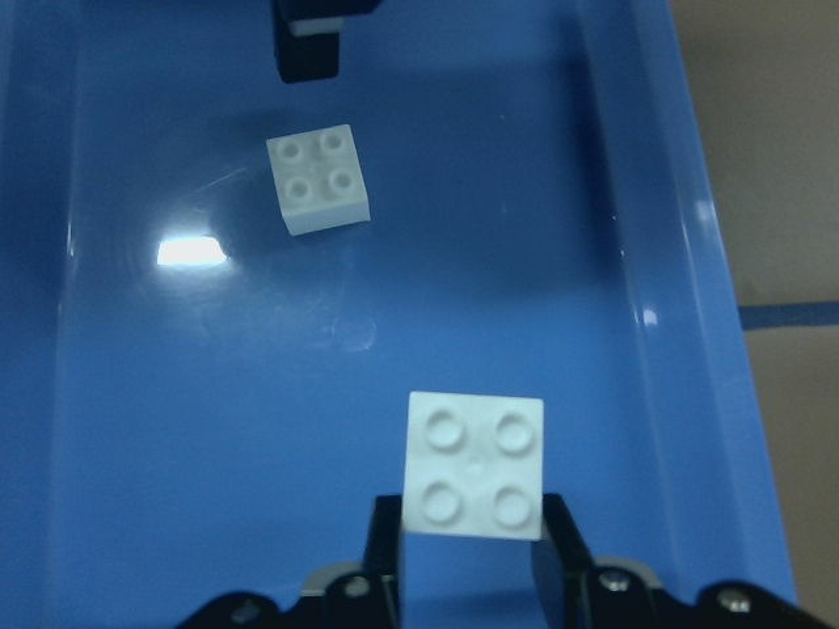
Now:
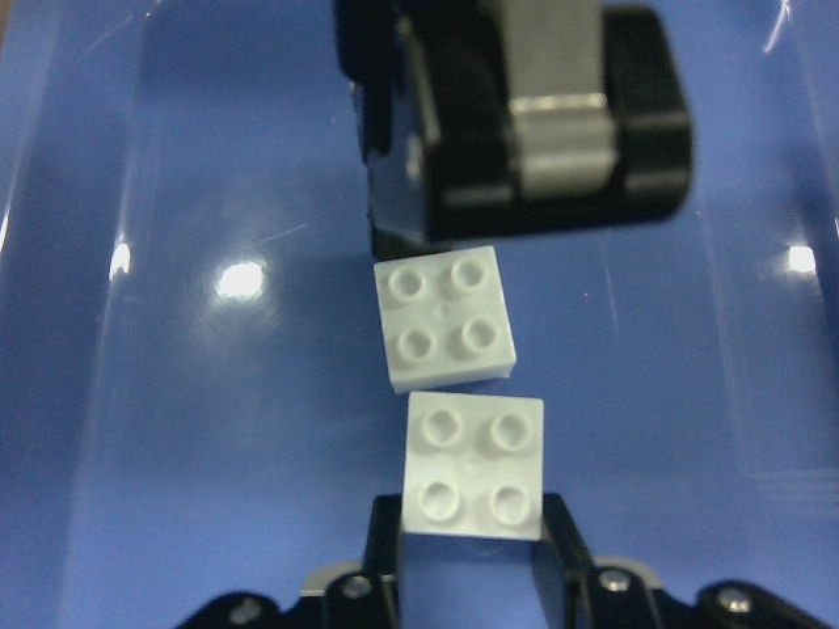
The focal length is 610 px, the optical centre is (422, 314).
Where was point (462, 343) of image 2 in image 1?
[329, 189]
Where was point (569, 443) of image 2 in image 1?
[413, 261]
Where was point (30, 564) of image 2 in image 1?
[33, 362]
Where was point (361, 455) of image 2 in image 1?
[268, 278]
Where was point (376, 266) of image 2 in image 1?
[268, 142]
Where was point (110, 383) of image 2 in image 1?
[79, 242]
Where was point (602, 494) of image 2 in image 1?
[436, 293]
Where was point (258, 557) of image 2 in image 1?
[199, 350]
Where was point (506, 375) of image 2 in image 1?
[367, 217]
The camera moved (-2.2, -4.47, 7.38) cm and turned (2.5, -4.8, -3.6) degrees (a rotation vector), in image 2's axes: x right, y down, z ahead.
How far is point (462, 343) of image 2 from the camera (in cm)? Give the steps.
Match in image 1: (329, 189)
Lens distortion: small
Corrected for the turn = (329, 189) rotated by (-2.5, 4.8, 3.6) degrees = (388, 214)
Shift in y = 214 - 343 = -129 px
Pixels from centre = 214 - 314 = -100 px
Depth = (focal length * move down - pixels from centre * move ahead) / shift = (610 * (-4.47) - (-100) * 7.38) / (-129) = (-2726.7 - (-738)) / (-129) = -1988.7 / (-129) = 15.4 cm
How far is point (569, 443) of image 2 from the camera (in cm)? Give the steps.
Match in image 1: (413, 261)
Lens distortion: small
Corrected for the turn = (413, 261) rotated by (-2.5, 4.8, 3.6) degrees = (467, 289)
Shift in y = 289 - 443 = -154 px
Pixels from centre = 289 - 314 = -25 px
Depth = (focal length * move down - pixels from centre * move ahead) / shift = (610 * (-4.47) - (-25) * 7.38) / (-154) = (-2726.7 - (-184.5)) / (-154) = -2542.2 / (-154) = 16.5 cm
